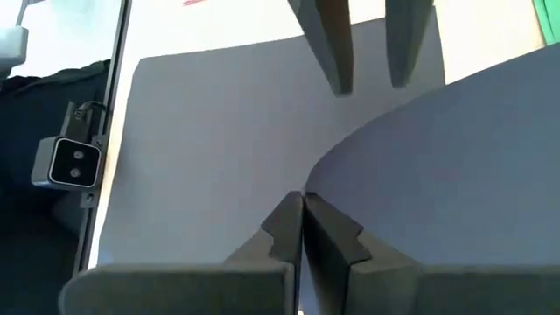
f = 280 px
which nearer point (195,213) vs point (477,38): Point (477,38)
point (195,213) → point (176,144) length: 8 cm
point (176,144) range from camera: 29 cm
